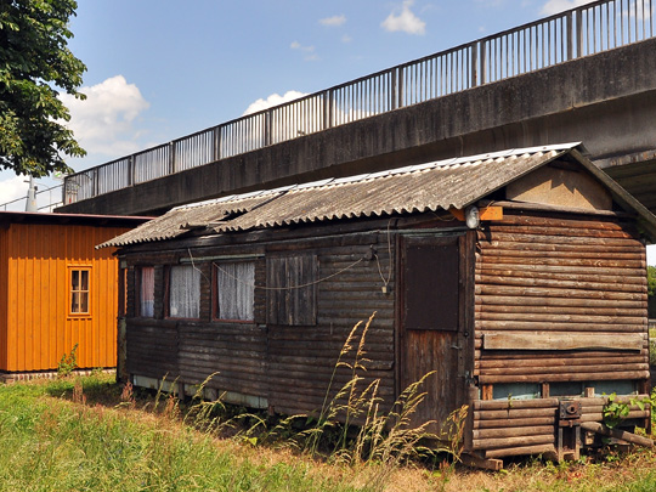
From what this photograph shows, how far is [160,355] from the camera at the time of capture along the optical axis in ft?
51.9

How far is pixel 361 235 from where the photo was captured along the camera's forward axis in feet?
36.5

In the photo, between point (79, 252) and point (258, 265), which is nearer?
point (258, 265)

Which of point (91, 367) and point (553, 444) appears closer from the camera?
point (553, 444)

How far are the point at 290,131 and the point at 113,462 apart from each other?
1501cm

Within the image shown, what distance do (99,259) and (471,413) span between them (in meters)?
13.7

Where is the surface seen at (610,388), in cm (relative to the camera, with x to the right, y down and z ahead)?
(379, 192, 1054)

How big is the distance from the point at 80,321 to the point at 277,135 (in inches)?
258

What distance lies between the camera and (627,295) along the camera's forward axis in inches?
423

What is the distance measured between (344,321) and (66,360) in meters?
10.9

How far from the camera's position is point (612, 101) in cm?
1260

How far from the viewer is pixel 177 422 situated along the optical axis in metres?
12.6

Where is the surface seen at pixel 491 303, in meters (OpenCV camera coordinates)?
(1.97, 0.69, 9.62)

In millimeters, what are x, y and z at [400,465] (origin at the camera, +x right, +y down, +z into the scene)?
(903, 2708, 10005)

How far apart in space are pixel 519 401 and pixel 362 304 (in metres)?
2.54

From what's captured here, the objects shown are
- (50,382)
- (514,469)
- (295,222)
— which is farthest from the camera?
(50,382)

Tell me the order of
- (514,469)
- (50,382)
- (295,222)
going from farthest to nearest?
1. (50,382)
2. (295,222)
3. (514,469)

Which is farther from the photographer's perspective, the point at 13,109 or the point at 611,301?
the point at 13,109

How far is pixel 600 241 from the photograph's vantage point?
34.7 ft

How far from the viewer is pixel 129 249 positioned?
56.1ft

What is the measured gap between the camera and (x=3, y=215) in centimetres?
1946

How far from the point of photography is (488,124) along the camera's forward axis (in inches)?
569

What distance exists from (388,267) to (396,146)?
6197 mm
